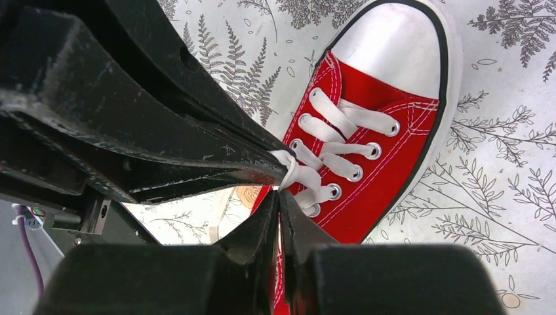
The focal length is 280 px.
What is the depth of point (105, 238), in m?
0.344
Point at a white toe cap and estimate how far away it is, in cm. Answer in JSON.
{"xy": [389, 46], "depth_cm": 14.9}
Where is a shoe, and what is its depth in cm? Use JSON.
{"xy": [367, 130], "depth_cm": 15.8}
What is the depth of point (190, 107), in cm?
9.7
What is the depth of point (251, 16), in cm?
23.5
